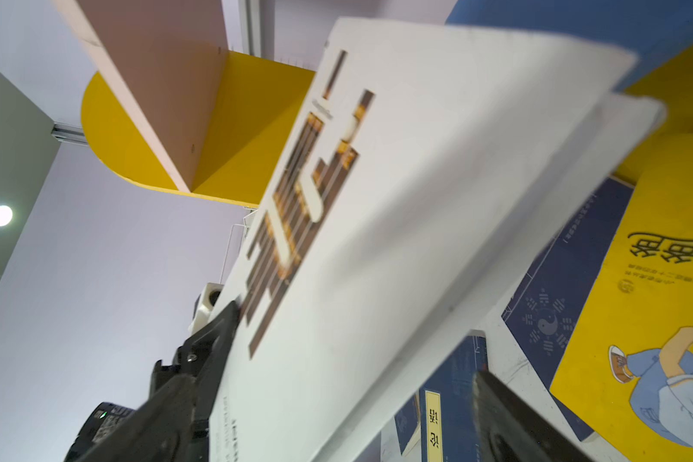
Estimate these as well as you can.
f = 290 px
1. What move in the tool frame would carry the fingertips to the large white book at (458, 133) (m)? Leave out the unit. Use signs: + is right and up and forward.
(0.038, 0.071, 0.022)
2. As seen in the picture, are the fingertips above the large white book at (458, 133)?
no
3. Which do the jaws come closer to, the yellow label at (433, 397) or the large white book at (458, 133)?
large white book
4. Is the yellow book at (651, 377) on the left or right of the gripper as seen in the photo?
right
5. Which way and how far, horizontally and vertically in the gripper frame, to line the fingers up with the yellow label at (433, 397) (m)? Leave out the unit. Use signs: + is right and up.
(0.165, -0.346)
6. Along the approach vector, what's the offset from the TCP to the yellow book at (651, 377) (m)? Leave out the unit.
0.068
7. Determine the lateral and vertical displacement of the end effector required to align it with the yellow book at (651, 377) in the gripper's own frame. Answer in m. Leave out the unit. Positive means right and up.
(0.222, -0.091)
